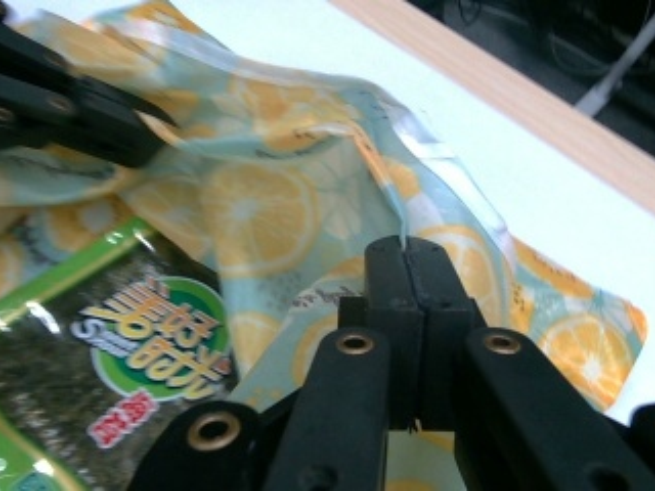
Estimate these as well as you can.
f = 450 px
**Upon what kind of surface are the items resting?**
They are resting on a white tabletop with a wood-coloured edge.

**i need the depth for the bag near (279,205)
Report lengths in mm. Spell it out.**
one hundred seventy millimetres

**Can you tell if the spot at pixel (457,123) is closer to the camera than the spot at pixel (48,379)? Reply YES or NO.**
NO

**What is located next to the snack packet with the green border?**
The citrus-patterned material

**What's the straight distance from the spot at pixel (48,379) over to the spot at pixel (175,156)? Report lengths in mm. Spell it out.**
ninety-three millimetres

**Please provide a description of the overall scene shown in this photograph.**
Black gripper fingers are pinching a thin, pale green-blue material printed with orange slices. A shiny snack packet with a green border lies beside the material, and another black mechanical part is visible at the upper left.

